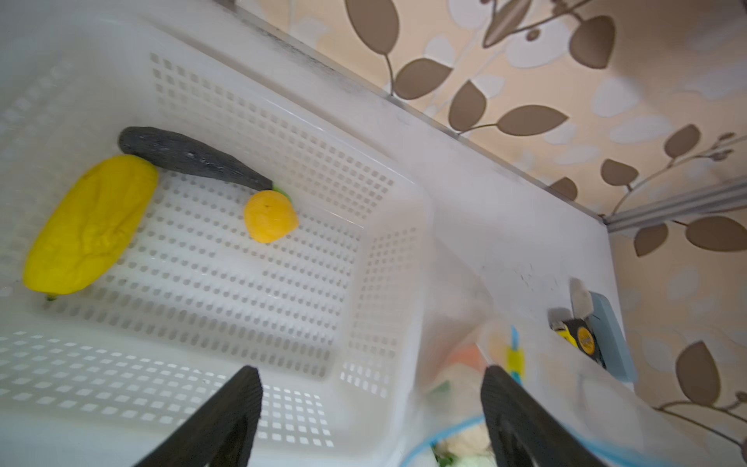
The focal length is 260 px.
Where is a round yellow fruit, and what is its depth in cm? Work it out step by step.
Position in the image: (270, 218)
Endpoints: (246, 225), (291, 205)
Span in the image = sqrt((291 - 246)^2 + (225 - 205)^2) = 49 px
Real span: about 5.0 cm
Depth = focal length * real span / span in the image = 260 * 5.0 / 49 = 26.5 cm
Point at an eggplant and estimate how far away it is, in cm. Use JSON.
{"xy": [169, 150], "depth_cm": 26.2}
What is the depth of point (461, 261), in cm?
43.2
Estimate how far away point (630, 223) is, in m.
0.660
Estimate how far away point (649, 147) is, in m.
0.493
